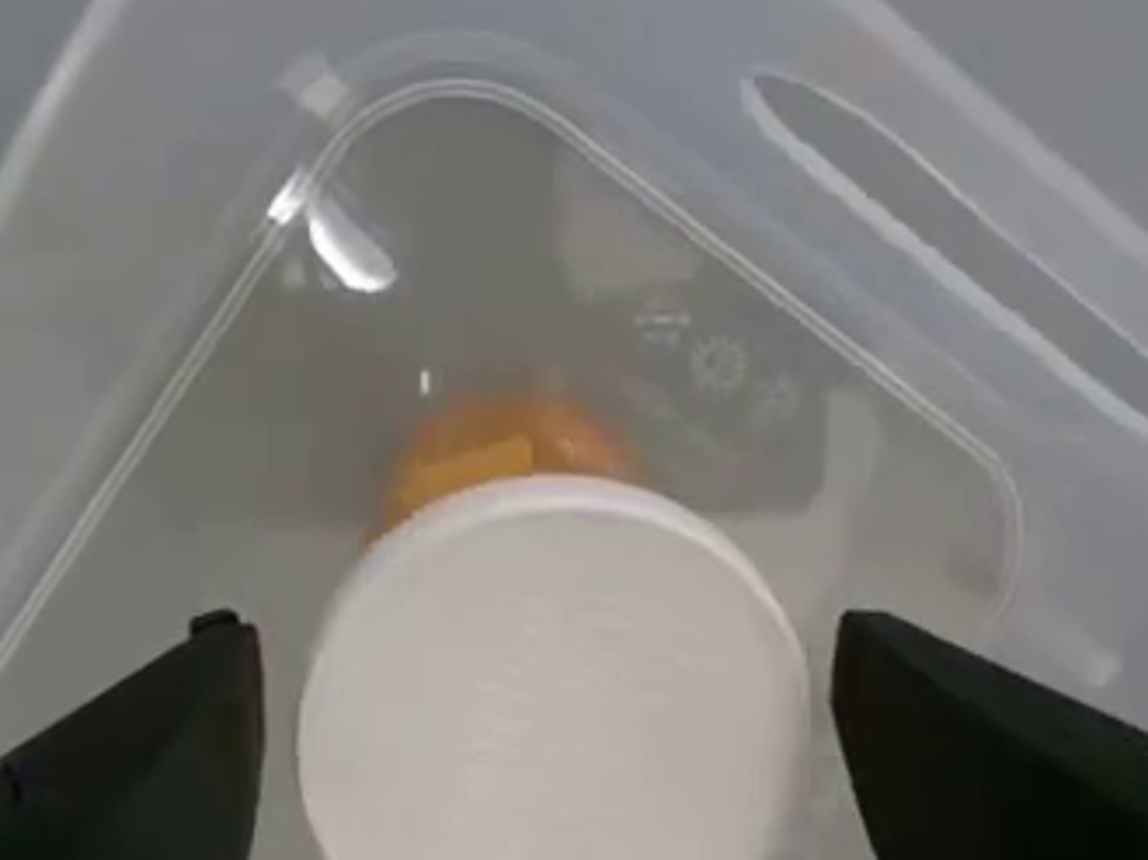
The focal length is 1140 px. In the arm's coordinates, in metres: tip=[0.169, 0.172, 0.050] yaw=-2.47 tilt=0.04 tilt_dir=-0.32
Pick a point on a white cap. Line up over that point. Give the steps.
White cap: pixel (554, 708)
Spot straight below the gripper: (577, 674)
Offset right in the image ≈ -0.003 m
Offset up in the image ≈ 0.004 m
Image right, in the arm's axes = (cos(yaw), sin(yaw)) = (cos(-2.47), sin(-2.47)) = (-0.783, -0.622)
Image up, in the arm's axes = (-sin(yaw), cos(yaw)) = (0.622, -0.783)
Move = offset right × image right + offset up × image up = -0.003 × (-0.783, -0.622) + 0.004 × (0.622, -0.783) = (0.005, -0.001) m
Target = tip + move = (0.169, 0.172) + (0.005, -0.001) = (0.174, 0.171) m
Length of the move = √(0.005² + (-0.001)²) = 0.005 m
Lined up before moving (within 0.02 m)? 0.005 < 0.02, so yes
